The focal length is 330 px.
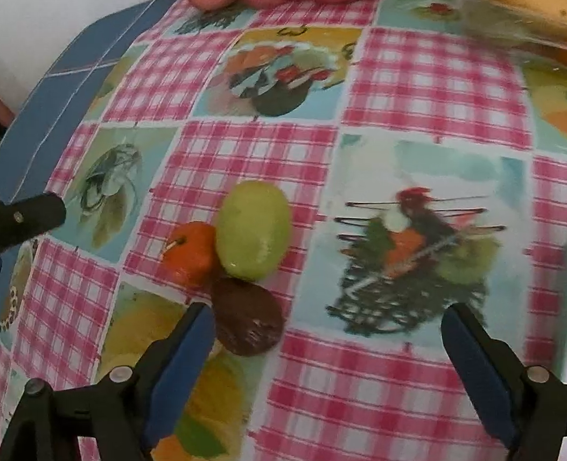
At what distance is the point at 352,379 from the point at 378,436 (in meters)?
0.03

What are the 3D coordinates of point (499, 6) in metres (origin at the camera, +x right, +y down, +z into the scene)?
(0.136, -0.148, 0.144)

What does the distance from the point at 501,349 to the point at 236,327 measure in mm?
107

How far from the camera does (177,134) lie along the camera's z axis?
0.24 metres

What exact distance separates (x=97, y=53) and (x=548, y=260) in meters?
0.56

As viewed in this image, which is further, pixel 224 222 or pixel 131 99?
pixel 131 99

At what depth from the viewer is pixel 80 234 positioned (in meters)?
0.23

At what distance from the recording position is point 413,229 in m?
0.16

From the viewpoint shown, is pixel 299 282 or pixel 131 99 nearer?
pixel 299 282

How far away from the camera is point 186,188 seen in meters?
0.22

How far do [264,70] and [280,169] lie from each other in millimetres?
98

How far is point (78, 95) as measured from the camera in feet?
1.12

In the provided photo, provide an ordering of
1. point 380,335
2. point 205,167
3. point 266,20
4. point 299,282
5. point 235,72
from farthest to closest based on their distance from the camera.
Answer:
point 266,20 > point 235,72 > point 205,167 > point 299,282 > point 380,335

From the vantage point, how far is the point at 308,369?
152 millimetres

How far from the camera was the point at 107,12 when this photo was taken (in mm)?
454

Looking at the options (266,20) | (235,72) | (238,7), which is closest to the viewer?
(235,72)

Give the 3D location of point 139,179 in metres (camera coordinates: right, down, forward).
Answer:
(-0.111, -0.038, 0.235)

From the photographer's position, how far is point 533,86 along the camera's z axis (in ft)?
0.56

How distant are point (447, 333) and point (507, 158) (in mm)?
123

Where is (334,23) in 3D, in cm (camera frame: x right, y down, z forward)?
(4.0, -18.4, 25.0)

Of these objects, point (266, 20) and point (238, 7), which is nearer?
point (266, 20)

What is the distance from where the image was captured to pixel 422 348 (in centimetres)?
14.0

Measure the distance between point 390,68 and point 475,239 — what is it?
13.6 cm
